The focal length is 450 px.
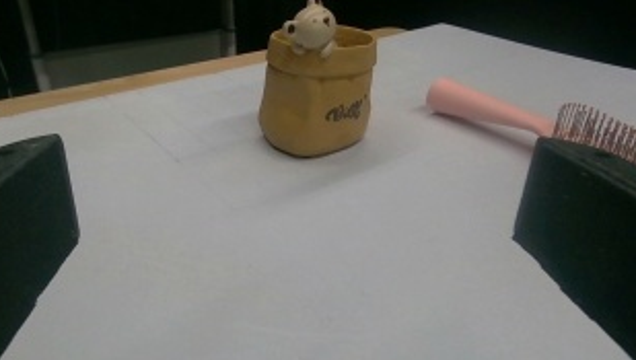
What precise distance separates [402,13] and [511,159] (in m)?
0.940

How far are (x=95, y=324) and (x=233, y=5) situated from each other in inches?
71.27

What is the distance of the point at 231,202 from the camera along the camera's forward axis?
270 mm

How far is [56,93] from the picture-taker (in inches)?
16.85

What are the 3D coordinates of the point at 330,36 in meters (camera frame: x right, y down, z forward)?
(0.007, -0.089, 0.279)

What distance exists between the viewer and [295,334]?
19.0cm

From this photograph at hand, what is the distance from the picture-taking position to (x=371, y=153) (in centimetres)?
33.9

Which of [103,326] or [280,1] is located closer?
[103,326]

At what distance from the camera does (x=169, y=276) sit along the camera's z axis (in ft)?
0.696

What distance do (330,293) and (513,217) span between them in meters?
0.134

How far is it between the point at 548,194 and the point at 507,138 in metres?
0.314

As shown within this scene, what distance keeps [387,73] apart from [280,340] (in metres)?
0.378

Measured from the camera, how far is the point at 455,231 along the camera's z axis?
0.863ft

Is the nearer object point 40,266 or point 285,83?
point 40,266

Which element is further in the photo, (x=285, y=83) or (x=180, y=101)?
(x=180, y=101)

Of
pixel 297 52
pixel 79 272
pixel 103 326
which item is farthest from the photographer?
pixel 297 52

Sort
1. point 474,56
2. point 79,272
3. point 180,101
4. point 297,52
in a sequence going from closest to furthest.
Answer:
point 79,272, point 297,52, point 180,101, point 474,56

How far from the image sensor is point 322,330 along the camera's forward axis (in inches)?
7.63

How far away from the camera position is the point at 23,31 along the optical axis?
138.1cm

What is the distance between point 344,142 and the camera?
331 millimetres

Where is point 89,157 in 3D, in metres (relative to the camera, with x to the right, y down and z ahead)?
(-0.163, -0.016, 0.304)

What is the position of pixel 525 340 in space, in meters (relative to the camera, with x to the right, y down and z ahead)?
(0.088, 0.069, 0.199)

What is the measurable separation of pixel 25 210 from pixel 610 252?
0.092 metres
